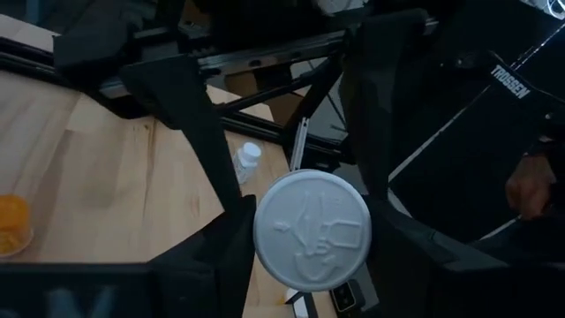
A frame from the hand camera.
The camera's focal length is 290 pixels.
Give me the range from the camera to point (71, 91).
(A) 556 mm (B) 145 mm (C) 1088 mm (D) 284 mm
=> A
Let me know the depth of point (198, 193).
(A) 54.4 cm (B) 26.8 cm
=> A
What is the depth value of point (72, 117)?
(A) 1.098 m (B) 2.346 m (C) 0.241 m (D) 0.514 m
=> D
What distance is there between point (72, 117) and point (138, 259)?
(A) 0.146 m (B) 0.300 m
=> B
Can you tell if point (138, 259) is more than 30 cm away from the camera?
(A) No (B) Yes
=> B
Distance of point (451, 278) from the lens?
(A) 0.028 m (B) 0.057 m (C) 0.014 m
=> B
